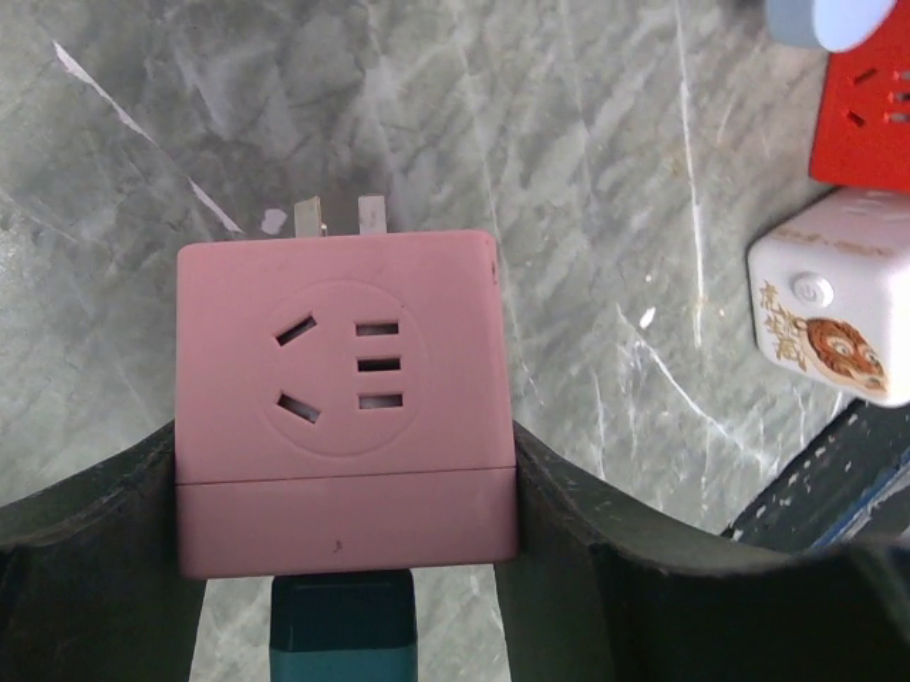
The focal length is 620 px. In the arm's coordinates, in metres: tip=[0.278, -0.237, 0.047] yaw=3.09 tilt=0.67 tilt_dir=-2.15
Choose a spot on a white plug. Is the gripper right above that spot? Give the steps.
White plug: pixel (869, 270)
Going straight down, the gripper lands at: (358, 416)
Gap right in the picture ≈ 0.167 m
Gap up in the picture ≈ 0.028 m
Picture right, in the arm's axes = (cos(yaw), sin(yaw)) = (cos(3.09), sin(3.09)) = (-0.999, 0.052)
Picture up, in the arm's axes = (-sin(yaw), cos(yaw)) = (-0.052, -0.999)
Move = gap right × picture right + gap up × picture up = 0.167 × (-0.999, 0.052) + 0.028 × (-0.052, -0.999) = (-0.168, -0.019) m
New position = tip + move = (0.278, -0.237) + (-0.168, -0.019) = (0.110, -0.256) m
Length of the move = √((-0.168)² + (-0.019)²) = 0.169 m
Lined up (within 0.02 m)? 0.169 ≥ 0.02, so no
